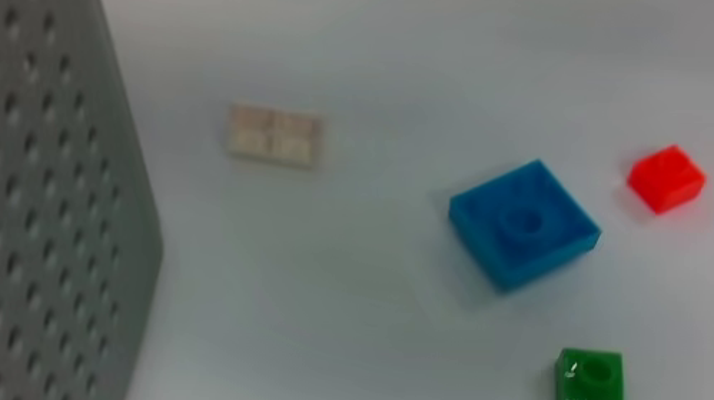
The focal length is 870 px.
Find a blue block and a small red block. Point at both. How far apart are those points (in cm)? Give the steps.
Blue block: at (520, 223), depth ≈ 25.9 cm
Small red block: at (666, 179), depth ≈ 26.7 cm
Gap in the image plane ≈ 4.8 cm
Depth gap = 26.7 - 25.9 = 0.8 cm
Straight-line distance = √(gap in the image plane² + depth gap²) = √(4.8² + 0.8²) = 4.9 cm
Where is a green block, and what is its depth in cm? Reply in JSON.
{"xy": [590, 376], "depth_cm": 23.3}
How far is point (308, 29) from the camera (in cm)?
31.8
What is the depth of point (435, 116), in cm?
29.4
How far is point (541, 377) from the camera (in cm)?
24.4
